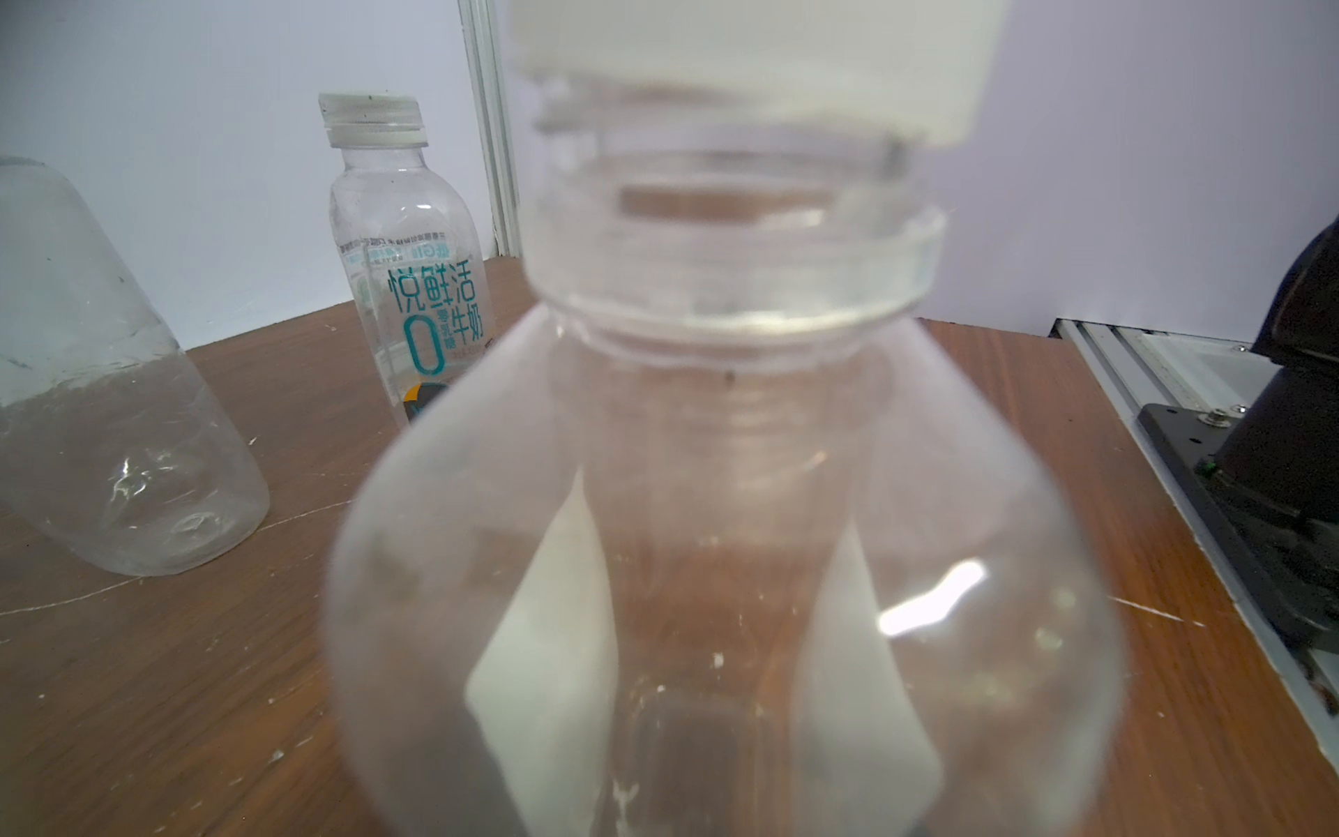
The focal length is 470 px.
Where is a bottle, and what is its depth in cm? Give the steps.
Position in the image: (406, 239)
Opposite edges: (344, 266), (473, 224)
Size in pixels = √((473 − 344)² + (266 − 224)²) = 136 px
Actual size ≈ 6.3 cm
Distance from the camera = focal length × actual size ÷ size in pixels = 470 × 6.3 ÷ 136 = 21.8 cm
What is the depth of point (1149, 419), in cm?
30.9
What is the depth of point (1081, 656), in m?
0.182
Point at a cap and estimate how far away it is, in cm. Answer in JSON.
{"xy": [369, 120], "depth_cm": 19.8}
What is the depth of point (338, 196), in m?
0.214
